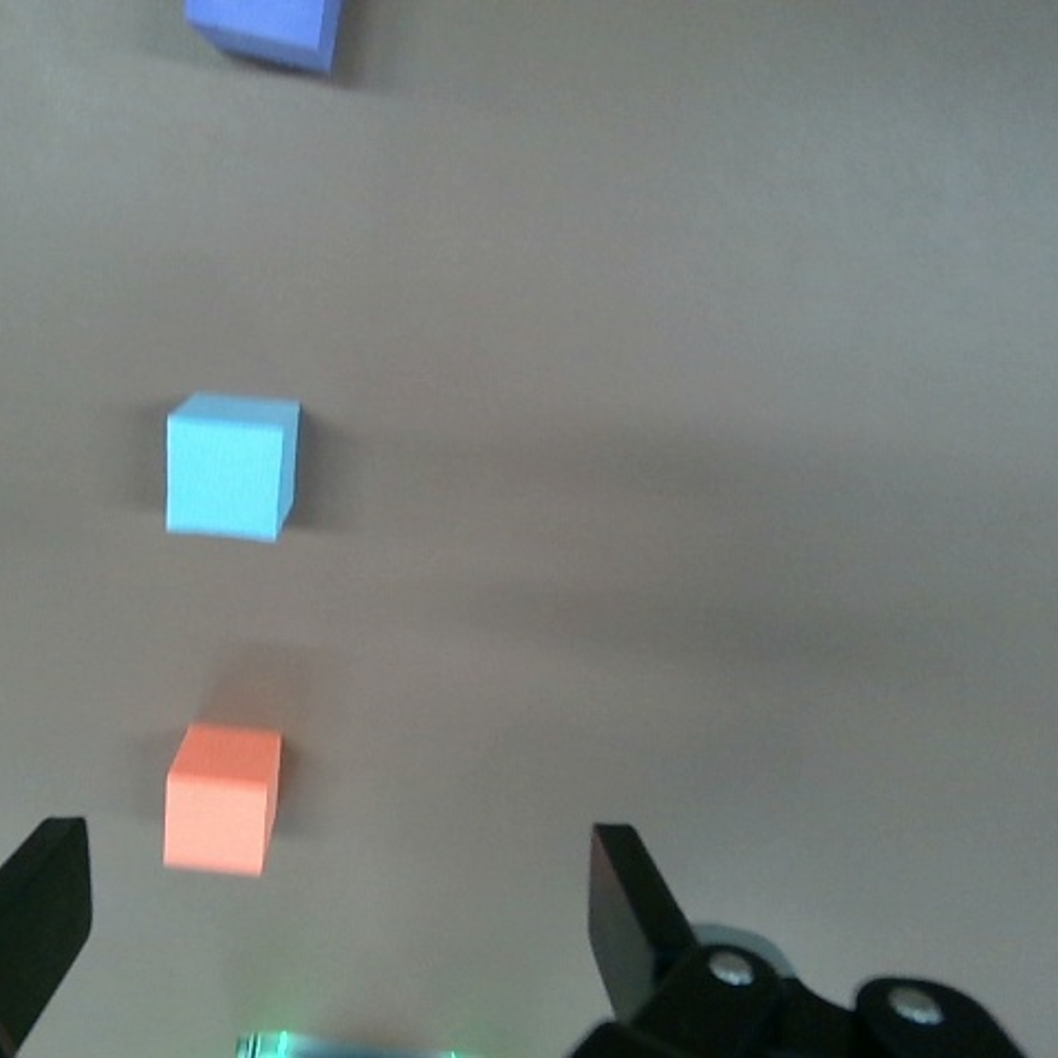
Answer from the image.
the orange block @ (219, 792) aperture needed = 67 mm
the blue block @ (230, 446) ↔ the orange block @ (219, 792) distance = 213 mm
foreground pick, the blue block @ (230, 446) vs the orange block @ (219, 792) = the blue block
